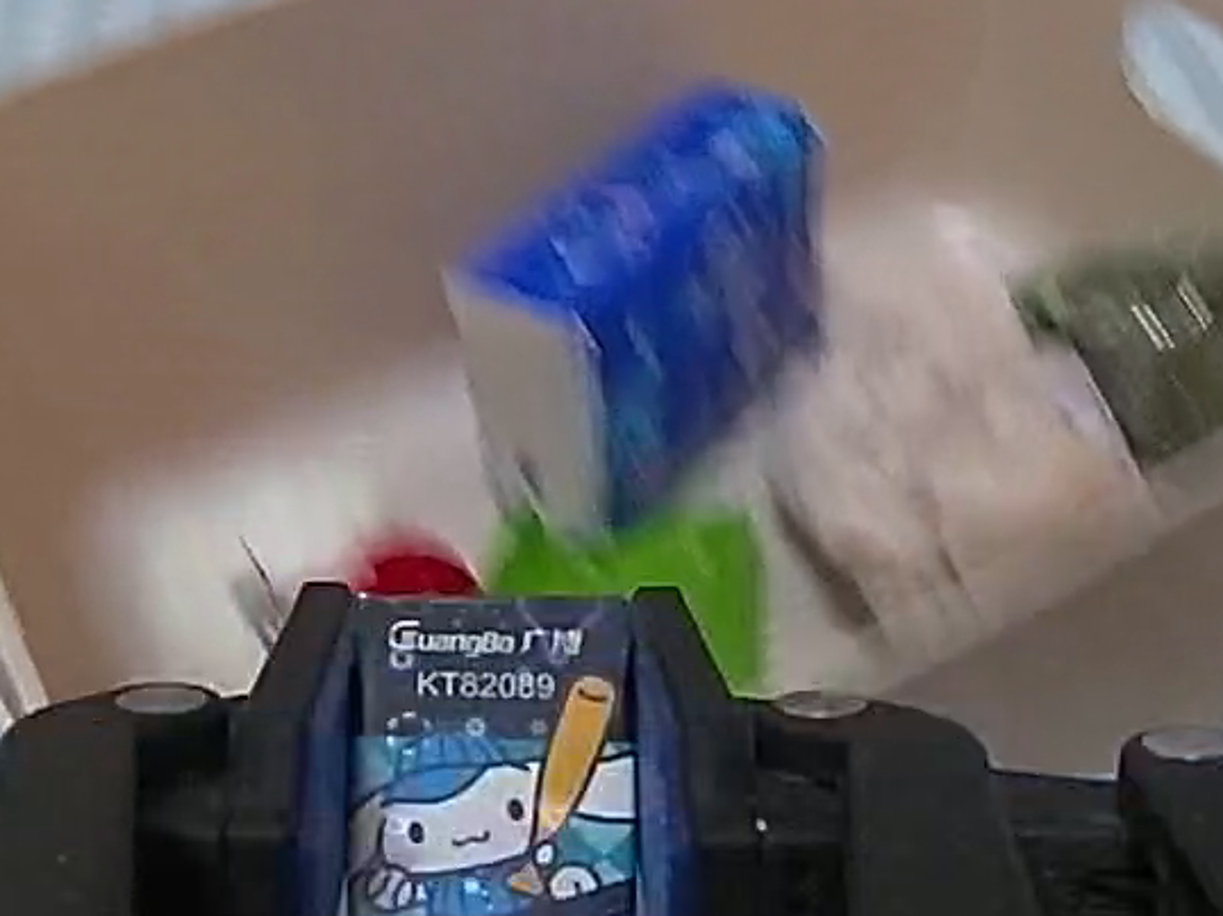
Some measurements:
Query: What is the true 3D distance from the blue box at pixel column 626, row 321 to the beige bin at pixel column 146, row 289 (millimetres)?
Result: 102
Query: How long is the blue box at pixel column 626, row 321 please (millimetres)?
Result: 96
